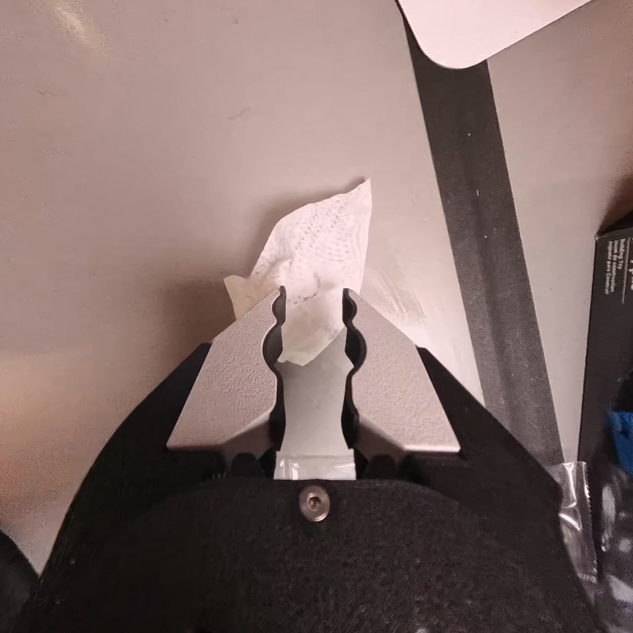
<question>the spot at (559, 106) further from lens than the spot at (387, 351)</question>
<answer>Yes.</answer>
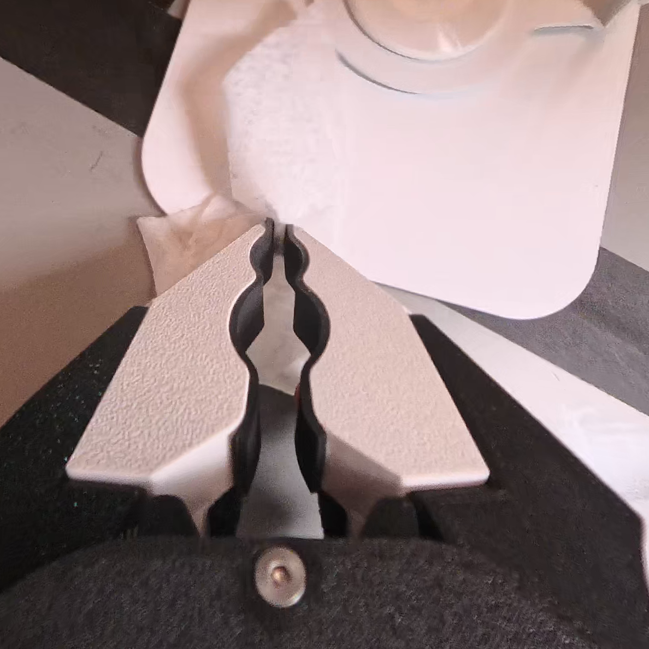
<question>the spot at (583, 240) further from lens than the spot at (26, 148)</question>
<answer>Yes.</answer>
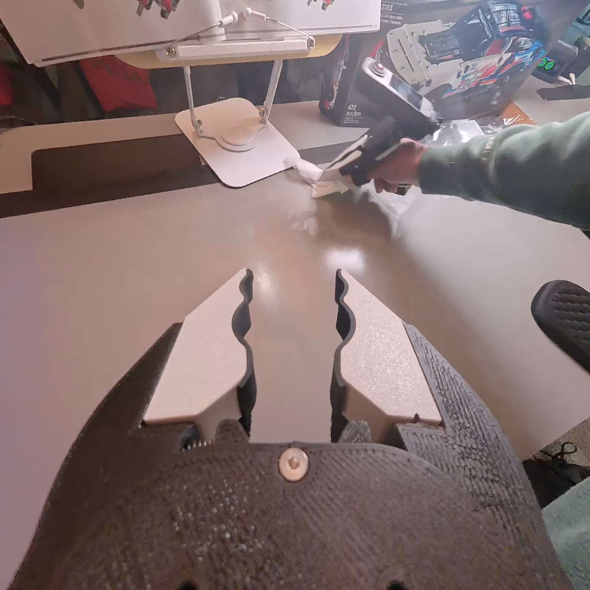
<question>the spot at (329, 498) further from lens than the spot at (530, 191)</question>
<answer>No.</answer>
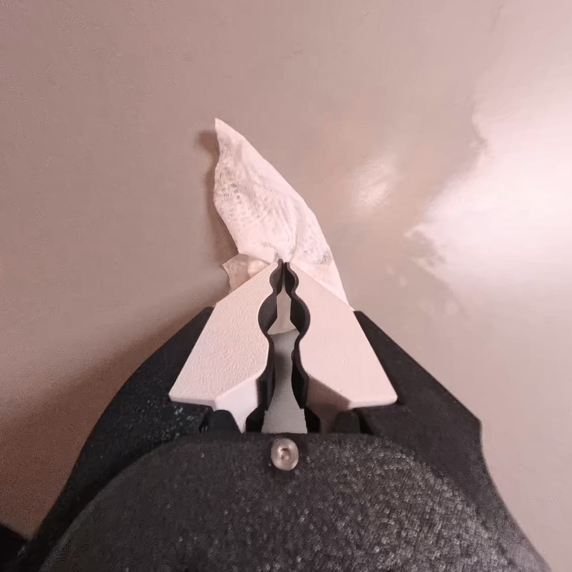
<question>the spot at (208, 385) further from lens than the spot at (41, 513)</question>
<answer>No.</answer>
